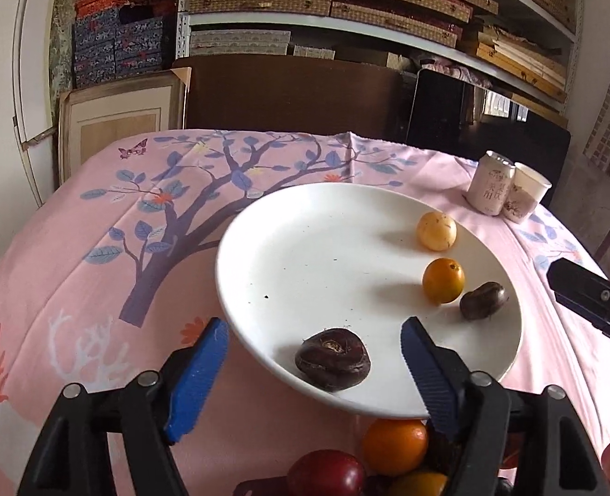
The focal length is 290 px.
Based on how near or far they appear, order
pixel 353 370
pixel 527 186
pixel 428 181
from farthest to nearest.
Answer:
pixel 428 181
pixel 527 186
pixel 353 370

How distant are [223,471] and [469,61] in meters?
1.413

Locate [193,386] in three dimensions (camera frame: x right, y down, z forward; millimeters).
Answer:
(-35, 42, 76)

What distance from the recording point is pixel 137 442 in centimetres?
4.6

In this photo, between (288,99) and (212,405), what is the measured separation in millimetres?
1059

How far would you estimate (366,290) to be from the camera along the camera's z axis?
0.230 metres

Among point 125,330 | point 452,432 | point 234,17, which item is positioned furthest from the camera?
point 234,17

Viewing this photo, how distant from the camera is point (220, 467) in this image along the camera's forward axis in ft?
0.390

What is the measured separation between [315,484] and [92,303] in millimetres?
209

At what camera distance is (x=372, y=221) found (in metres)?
0.304

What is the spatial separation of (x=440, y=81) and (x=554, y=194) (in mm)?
929

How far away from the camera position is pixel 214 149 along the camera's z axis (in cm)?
42.7

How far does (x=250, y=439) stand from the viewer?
135 millimetres

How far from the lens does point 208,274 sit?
0.229m

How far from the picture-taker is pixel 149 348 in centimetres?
16.9

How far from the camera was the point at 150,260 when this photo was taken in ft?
0.765

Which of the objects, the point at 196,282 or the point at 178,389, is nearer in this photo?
the point at 178,389

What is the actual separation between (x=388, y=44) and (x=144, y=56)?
41.21 inches

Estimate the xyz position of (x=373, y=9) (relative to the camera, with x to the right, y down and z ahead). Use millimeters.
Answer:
(248, -902, 775)

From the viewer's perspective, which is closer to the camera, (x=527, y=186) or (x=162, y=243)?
(x=162, y=243)

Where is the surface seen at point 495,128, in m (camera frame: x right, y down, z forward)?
(0.823, -0.522, 0.958)

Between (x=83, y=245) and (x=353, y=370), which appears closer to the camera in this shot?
(x=353, y=370)

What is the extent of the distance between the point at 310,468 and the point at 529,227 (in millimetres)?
476
